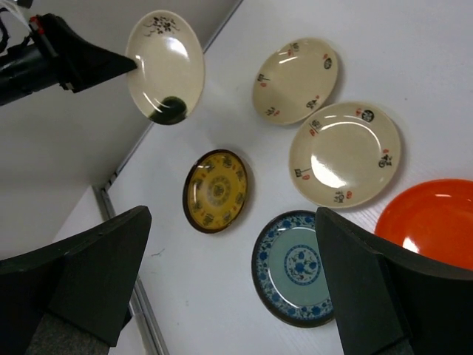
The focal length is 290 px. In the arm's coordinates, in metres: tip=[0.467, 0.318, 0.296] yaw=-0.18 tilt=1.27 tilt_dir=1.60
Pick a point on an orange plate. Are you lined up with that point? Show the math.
Orange plate: at (427, 220)
Spot straight below the gripper: (363, 250)
Error right in the picture: about 0.076 m
Error up in the picture: about 0.030 m
Picture right, in the arm's axes = (cos(yaw), sin(yaw)) = (cos(-0.18), sin(-0.18)) = (0.984, -0.179)
Picture up, in the arm's axes = (-sin(yaw), cos(yaw)) = (0.179, 0.984)
Move = error right * picture right + error up * picture up = 0.076 * (0.984, -0.179) + 0.030 * (0.179, 0.984) = (0.080, 0.016) m
Goal = tip + move = (0.467, 0.318) + (0.080, 0.016) = (0.547, 0.334) m
Distance to move = sqrt(0.080^2 + 0.016^2) = 0.082 m
Lined up (within 0.02 m)? 0.082 >= 0.02, so no
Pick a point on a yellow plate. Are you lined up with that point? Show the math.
Yellow plate: at (216, 188)
Spot straight below the gripper: (363, 250)
Error right in the picture: about -0.241 m
Error up in the picture: about 0.121 m
Picture right, in the arm's axes = (cos(yaw), sin(yaw)) = (cos(-0.18), sin(-0.18)) = (0.984, -0.179)
Picture up, in the arm's axes = (-sin(yaw), cos(yaw)) = (0.179, 0.984)
Move = error right * picture right + error up * picture up = -0.241 * (0.984, -0.179) + 0.121 * (0.179, 0.984) = (-0.215, 0.162) m
Goal = tip + move = (0.467, 0.318) + (-0.215, 0.162) = (0.252, 0.480) m
Distance to move = sqrt((-0.215)^2 + 0.162^2) = 0.269 m
Lined up (within 0.02 m)? 0.269 >= 0.02, so no
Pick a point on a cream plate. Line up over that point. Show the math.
Cream plate: at (294, 81)
Spot straight below the gripper: (363, 250)
Error right in the picture: about -0.074 m
Error up in the picture: about 0.280 m
Picture right, in the arm's axes = (cos(yaw), sin(yaw)) = (cos(-0.18), sin(-0.18)) = (0.984, -0.179)
Picture up, in the arm's axes = (-sin(yaw), cos(yaw)) = (0.179, 0.984)
Move = error right * picture right + error up * picture up = -0.074 * (0.984, -0.179) + 0.280 * (0.179, 0.984) = (-0.023, 0.289) m
Goal = tip + move = (0.467, 0.318) + (-0.023, 0.289) = (0.444, 0.607) m
Distance to move = sqrt((-0.023)^2 + 0.289^2) = 0.290 m
Lined up already (within 0.02 m)? 0.290 >= 0.02, so no
